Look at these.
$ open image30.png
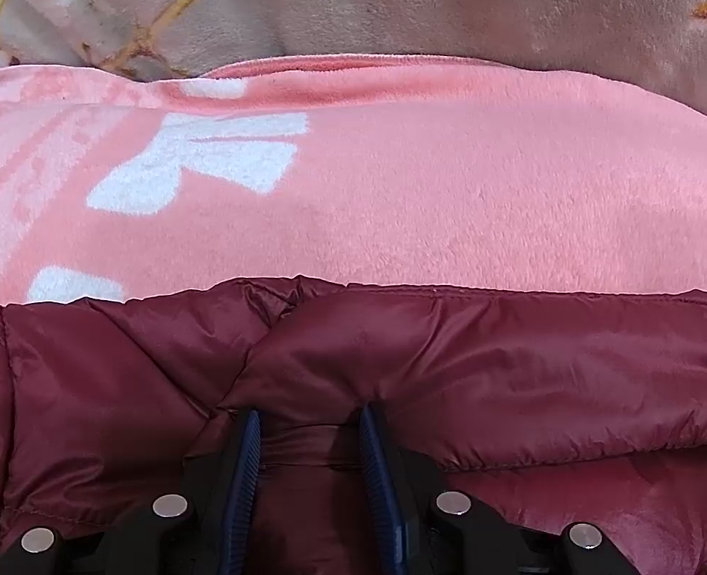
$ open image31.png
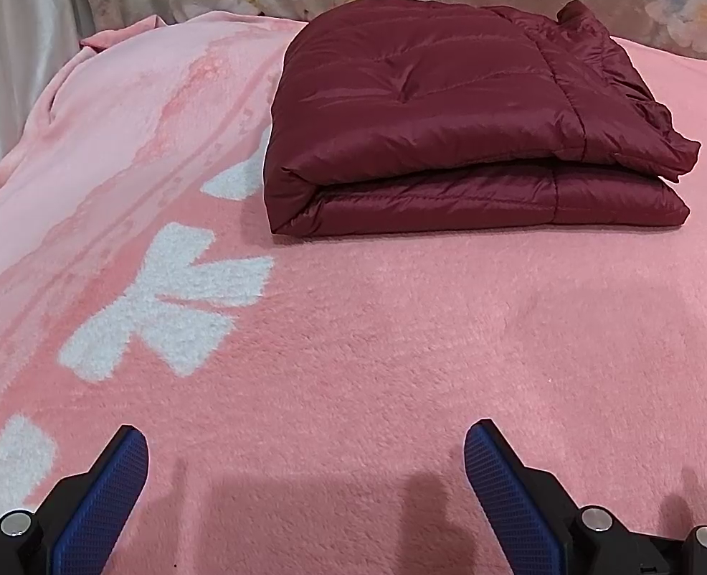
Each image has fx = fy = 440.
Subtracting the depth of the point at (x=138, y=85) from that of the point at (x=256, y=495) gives -287 mm.
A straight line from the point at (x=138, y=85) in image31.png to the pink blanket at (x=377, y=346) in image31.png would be 430 mm long.
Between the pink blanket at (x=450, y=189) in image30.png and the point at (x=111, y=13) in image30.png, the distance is 241 mm.
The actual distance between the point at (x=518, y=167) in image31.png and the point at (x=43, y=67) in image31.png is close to 628 mm.
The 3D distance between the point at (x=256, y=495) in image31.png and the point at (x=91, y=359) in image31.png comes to 113 mm.
